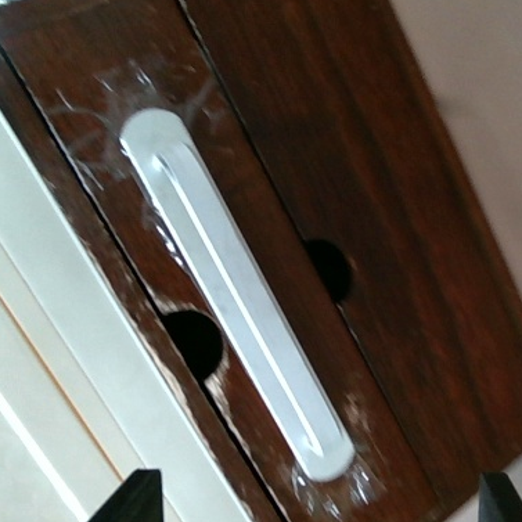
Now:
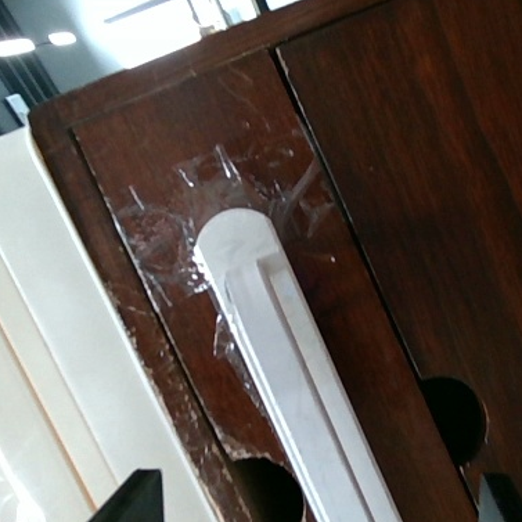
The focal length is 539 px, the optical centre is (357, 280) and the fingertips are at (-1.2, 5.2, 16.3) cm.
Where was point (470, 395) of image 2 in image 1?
[340, 251]
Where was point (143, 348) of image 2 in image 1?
[79, 224]
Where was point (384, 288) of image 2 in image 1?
[272, 174]
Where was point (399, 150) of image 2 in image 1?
[275, 70]
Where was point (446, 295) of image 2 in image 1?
[318, 178]
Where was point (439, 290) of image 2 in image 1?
[312, 174]
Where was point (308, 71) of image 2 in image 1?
[201, 6]
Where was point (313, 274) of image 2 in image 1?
[217, 163]
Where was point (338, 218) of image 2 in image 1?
[233, 120]
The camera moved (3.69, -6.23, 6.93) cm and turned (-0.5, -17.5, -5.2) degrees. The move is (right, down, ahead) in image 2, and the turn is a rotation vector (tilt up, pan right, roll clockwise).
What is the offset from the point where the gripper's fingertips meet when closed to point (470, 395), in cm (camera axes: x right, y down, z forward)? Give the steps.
Same point in image 1: (340, 251)
Lens distortion: small
Corrected for the turn = (340, 251) rotated by (0.5, 17.5, 5.2) degrees = (511, 251)
Shift in y = 251 - 395 = -144 px
Pixels from centre = 251 - 280 = -29 px
Depth = (focal length * move down - pixels from centre * move ahead) / shift = (539 * (-6.23) - (-29) * 6.93) / (-144) = (-3357.97 - (-200.97)) / (-144) = -3157 / (-144) = 21.9 cm
Right of the camera = (x - centre x) * depth / focal length = (470 - 357) * 21.9 / 539 = 4.6 cm
Down from the camera = (y - centre y) * depth / focal length = (395 - 280) * 21.9 / 539 = 4.7 cm
From the fingertips = (right, down, depth) - fingertips = (4.6, 4.7, 21.9) - (-1.2, 5.2, 16.3) = (5.8, -0.5, 5.6) cm
If I closed now, would that point be between the fingertips? no
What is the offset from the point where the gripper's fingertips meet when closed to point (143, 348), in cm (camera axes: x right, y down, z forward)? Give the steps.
Same point in image 1: (79, 224)
Lens distortion: small
Corrected for the turn = (79, 224) rotated by (0.5, 17.5, 5.2) degrees = (269, 209)
Shift in y = 209 - 348 = -139 px
Pixels from centre = 209 - 280 = -71 px
Depth = (focal length * move down - pixels from centre * move ahead) / shift = (539 * (-6.23) - (-71) * 6.93) / (-139) = (-3357.97 - (-492.03)) / (-139) = -2865.94 / (-139) = 20.6 cm
Right of the camera = (x - centre x) * depth / focal length = (143 - 357) * 20.6 / 539 = -8.2 cm
Down from the camera = (y - centre y) * depth / focal length = (348 - 280) * 20.6 / 539 = 2.6 cm
From the fingertips = (right, down, depth) - fingertips = (-8.2, 2.6, 20.6) - (-1.2, 5.2, 16.3) = (-7.0, -2.6, 4.3) cm
If I closed now, would that point be between the fingertips? no
